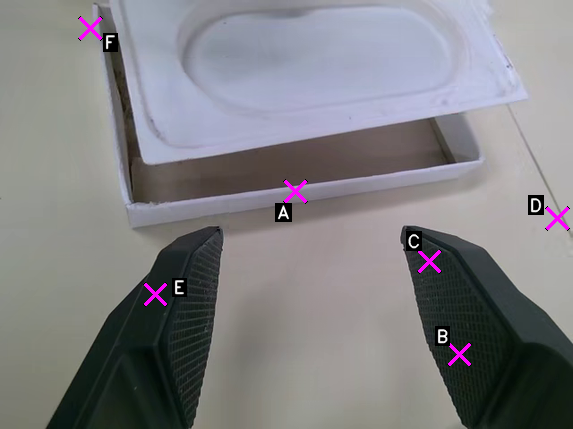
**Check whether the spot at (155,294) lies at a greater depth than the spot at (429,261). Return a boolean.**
False

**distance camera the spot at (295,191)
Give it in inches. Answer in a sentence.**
I'd say 6.1 inches.

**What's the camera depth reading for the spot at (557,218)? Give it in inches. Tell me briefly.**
About 8.8 inches from the camera.

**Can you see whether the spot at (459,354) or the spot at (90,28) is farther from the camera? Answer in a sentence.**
It would be the spot at (90,28).

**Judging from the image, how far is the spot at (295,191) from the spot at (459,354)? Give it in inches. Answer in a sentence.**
I'd say 3.8 inches.

